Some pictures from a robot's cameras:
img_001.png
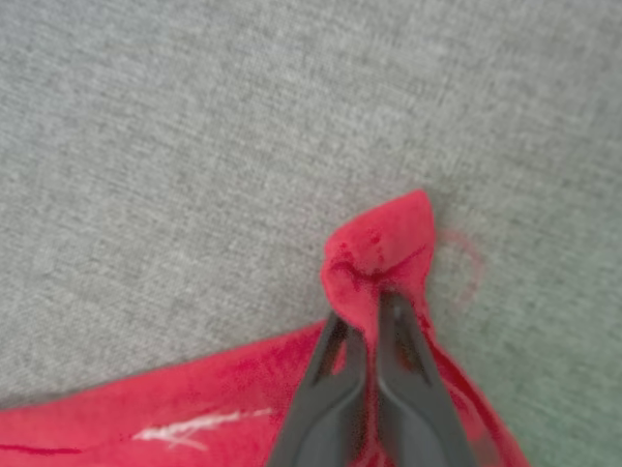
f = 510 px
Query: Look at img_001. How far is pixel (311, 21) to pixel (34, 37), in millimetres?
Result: 57
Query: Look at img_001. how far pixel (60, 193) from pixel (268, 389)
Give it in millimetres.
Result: 59
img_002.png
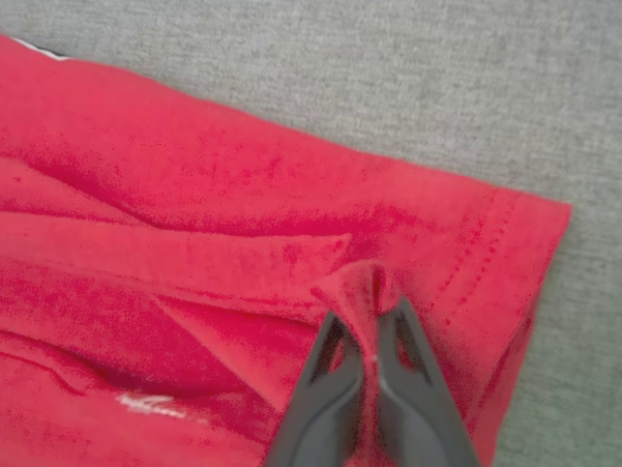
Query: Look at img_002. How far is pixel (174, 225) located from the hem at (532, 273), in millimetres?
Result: 101
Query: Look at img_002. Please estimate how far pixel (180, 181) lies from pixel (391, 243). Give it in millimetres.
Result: 66
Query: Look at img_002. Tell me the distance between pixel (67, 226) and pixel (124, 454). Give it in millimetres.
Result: 69
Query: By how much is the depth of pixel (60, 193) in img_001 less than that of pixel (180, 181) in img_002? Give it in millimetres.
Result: 45
